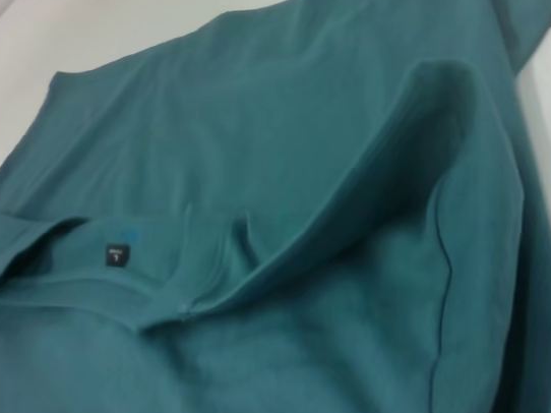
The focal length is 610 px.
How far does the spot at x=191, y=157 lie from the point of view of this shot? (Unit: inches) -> Approximately 17.2 inches.
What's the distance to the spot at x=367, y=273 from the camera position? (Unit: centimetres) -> Approximately 28.5 centimetres.
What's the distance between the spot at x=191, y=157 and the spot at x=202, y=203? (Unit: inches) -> Approximately 2.3 inches.
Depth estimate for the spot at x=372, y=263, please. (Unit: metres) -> Approximately 0.286 metres.
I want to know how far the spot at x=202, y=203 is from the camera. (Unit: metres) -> Approximately 0.390 metres.
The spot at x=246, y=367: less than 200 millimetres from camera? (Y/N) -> N.
